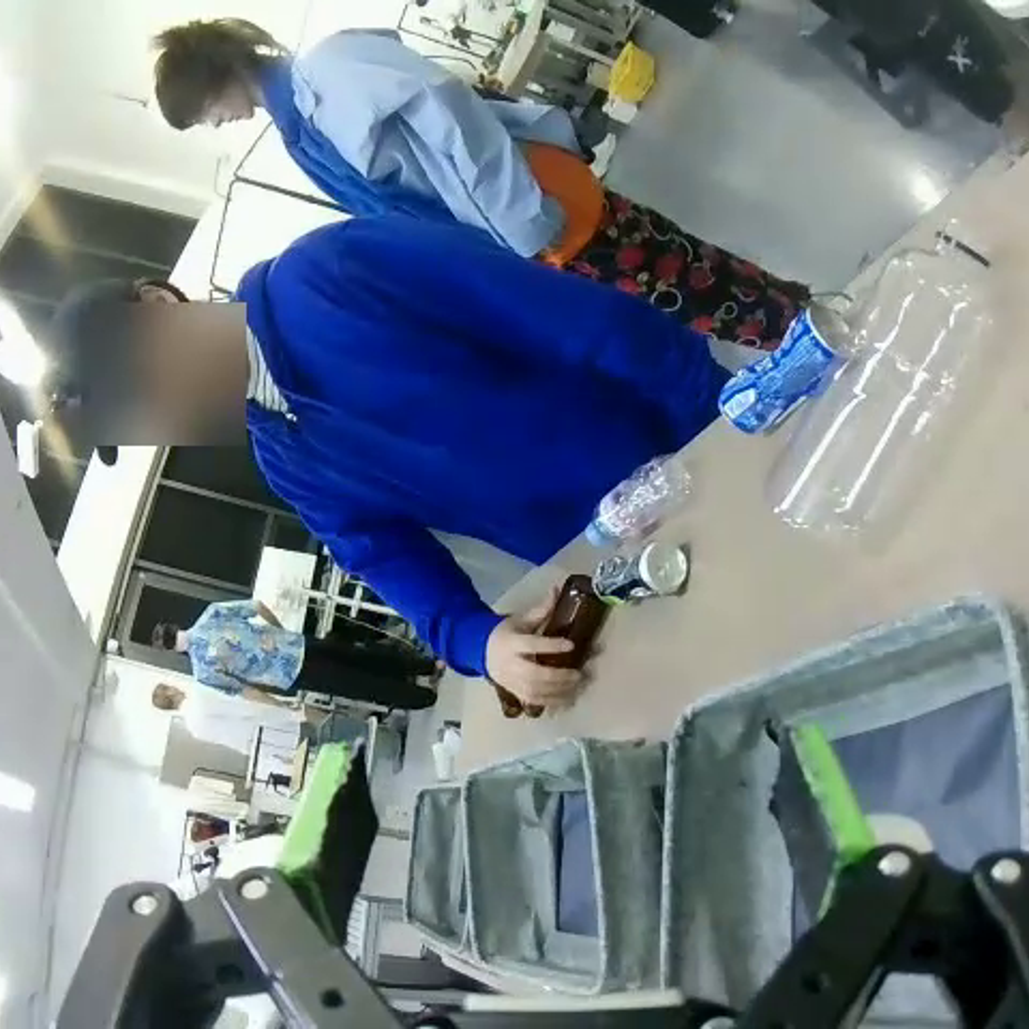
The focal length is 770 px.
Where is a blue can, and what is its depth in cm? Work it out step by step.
Position in the image: (783, 376)
Opposite edges: (769, 354), (809, 395)
Apparent span = √((809 − 769)² + (395 − 354)²) = 57 px
True span ≈ 4.7 cm
Depth = focal length × true span ÷ apparent span = 770 × 4.7 ÷ 57 = 63.5 cm
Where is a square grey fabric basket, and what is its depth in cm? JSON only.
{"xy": [511, 798], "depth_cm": 83.1}
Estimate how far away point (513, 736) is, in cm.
104.4
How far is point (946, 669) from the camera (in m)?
0.404
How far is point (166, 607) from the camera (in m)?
4.872
